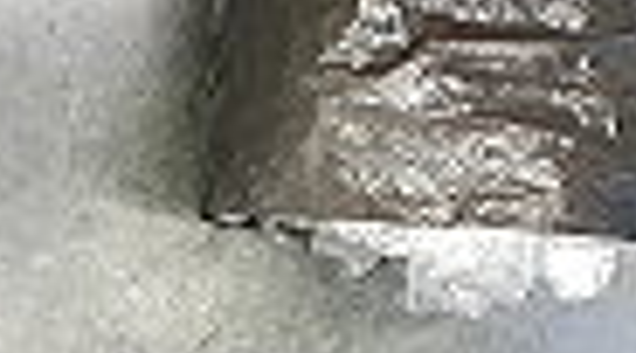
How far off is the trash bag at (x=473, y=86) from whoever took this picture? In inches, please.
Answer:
Maybe 11in.
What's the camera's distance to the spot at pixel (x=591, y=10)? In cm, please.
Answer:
About 31cm.
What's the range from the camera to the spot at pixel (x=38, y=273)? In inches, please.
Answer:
Approximately 14in.
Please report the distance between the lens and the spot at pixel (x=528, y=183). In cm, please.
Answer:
Its depth is about 29cm.
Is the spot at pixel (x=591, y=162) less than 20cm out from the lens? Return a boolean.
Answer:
False
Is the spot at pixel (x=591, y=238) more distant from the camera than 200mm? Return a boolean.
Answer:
True
